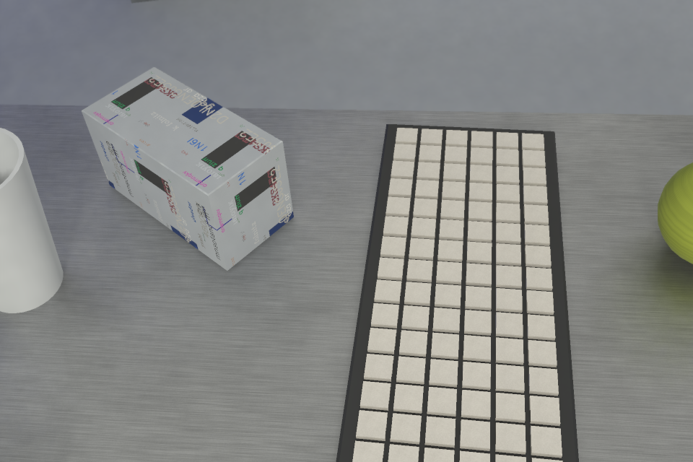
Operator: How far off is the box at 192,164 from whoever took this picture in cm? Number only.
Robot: 50.3
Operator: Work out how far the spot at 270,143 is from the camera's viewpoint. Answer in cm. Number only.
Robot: 51.3
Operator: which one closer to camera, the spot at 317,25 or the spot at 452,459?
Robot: spot at 452,459
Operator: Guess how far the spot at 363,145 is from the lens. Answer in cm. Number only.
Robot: 61.9
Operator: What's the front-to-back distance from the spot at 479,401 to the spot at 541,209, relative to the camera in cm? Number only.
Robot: 9.8
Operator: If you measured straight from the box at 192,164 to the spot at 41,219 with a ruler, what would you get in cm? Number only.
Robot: 10.1
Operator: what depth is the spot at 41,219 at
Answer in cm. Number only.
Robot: 49.5
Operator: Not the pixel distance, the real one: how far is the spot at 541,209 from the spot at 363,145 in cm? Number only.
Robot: 15.5
